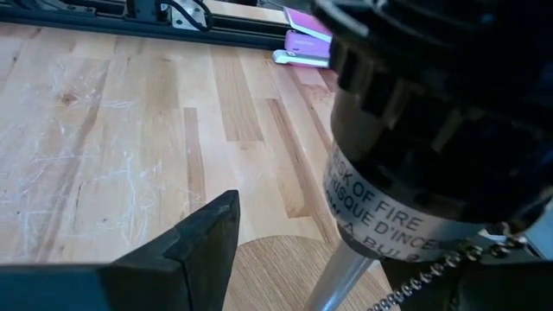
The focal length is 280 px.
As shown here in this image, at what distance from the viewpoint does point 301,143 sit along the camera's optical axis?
13.05 inches

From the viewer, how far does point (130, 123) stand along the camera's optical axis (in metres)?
0.281

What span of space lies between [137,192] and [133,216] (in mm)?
23

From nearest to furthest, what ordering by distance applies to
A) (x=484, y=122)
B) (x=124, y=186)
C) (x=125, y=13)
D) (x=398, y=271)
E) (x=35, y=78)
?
(x=484, y=122), (x=398, y=271), (x=124, y=186), (x=35, y=78), (x=125, y=13)

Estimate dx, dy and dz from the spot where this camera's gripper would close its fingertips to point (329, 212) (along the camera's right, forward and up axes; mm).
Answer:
(42, 166, -35)

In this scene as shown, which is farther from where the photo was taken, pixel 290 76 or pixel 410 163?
pixel 290 76

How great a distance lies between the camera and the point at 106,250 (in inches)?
7.72

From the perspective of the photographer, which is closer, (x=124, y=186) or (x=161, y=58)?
(x=124, y=186)

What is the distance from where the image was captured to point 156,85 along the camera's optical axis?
1.089 ft

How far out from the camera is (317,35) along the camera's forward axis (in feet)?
1.417

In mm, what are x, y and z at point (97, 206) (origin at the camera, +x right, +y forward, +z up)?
(-140, 216, -37)

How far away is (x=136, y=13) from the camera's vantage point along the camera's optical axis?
366mm

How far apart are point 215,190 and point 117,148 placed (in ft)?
0.329

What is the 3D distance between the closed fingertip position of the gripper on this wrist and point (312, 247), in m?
0.149

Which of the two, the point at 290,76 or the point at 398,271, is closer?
the point at 398,271

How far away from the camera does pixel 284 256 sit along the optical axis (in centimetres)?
23.1

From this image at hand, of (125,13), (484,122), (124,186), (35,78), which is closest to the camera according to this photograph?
(484,122)

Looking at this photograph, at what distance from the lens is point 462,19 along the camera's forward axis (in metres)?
0.044

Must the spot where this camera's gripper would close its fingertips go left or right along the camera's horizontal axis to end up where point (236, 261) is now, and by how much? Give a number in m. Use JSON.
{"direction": "left", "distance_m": 0.042}

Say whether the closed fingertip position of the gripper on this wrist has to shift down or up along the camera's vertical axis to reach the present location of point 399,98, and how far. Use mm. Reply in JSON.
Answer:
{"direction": "up", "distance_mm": 29}

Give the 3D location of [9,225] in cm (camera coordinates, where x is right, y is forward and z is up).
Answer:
(-18.5, 19.2, -4.7)

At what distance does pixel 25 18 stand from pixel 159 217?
1.033 feet

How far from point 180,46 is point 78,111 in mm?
180

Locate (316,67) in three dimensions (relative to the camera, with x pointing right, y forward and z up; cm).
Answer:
(6.8, 47.1, 15.3)

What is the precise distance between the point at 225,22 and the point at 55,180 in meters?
0.326

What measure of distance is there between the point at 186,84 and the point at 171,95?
0.030 metres

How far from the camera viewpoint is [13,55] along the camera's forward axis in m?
0.301
